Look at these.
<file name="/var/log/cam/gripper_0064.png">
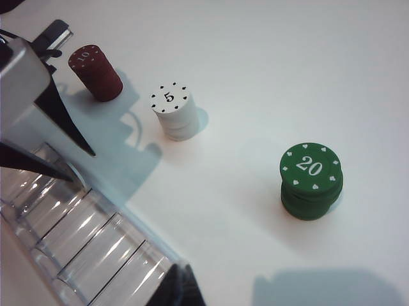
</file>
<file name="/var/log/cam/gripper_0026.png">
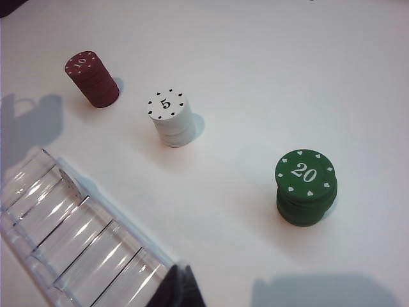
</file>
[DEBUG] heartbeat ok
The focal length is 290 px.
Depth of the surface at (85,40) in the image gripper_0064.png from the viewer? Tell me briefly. That's 0.440 m.
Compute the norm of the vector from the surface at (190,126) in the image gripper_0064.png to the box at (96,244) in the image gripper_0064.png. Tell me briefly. My estimate is 0.137 m.
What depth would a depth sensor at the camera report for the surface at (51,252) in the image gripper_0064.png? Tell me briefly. I'd estimate 0.266 m.
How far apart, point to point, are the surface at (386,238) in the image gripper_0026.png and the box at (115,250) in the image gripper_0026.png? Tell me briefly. It comes to 0.217 m.
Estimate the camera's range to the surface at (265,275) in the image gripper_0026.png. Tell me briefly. Approximately 0.219 m.
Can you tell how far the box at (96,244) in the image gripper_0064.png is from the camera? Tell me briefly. I'd say 0.260 m.
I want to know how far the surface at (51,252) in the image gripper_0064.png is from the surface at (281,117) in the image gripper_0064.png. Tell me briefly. Roughly 0.250 m.
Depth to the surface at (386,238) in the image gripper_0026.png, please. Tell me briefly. It's about 0.214 m away.
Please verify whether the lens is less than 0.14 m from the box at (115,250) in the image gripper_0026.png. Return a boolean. False
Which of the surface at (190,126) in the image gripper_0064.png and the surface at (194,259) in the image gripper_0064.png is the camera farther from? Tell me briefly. Farther: the surface at (190,126) in the image gripper_0064.png
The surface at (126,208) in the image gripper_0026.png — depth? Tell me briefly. Somewhere near 0.276 m.
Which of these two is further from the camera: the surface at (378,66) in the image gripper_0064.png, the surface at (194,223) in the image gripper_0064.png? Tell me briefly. I think the surface at (378,66) in the image gripper_0064.png.
